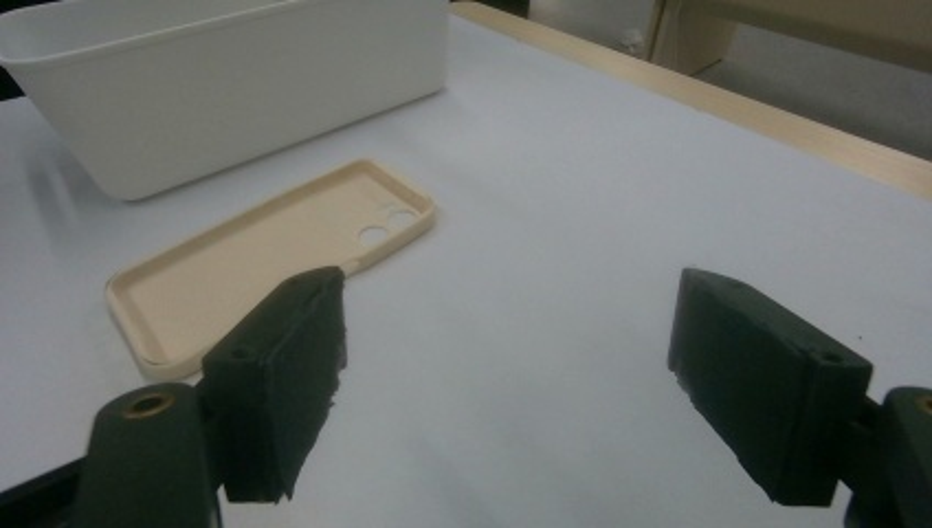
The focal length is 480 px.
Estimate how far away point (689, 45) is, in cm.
182.7
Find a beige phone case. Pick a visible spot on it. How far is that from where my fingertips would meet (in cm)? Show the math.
Where the fingertips would meet: pixel (503, 292), depth ≈ 11.2 cm
Beige phone case: pixel (251, 258), depth ≈ 26.7 cm
Forward = object depth - fingertip depth = 26.7 - 11.2 = 15.5 cm
Right of the fingertips ≈ -12.8 cm
Down from the fingertips ≈ -1.0 cm
Straight-line distance = √(forward² + right² + down²) = √(15.5² + (-12.8)² + (-1.0)²) = 20.1 cm
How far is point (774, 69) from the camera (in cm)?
199.2
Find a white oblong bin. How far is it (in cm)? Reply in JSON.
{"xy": [218, 89], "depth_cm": 29.0}
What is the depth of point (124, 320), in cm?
23.0
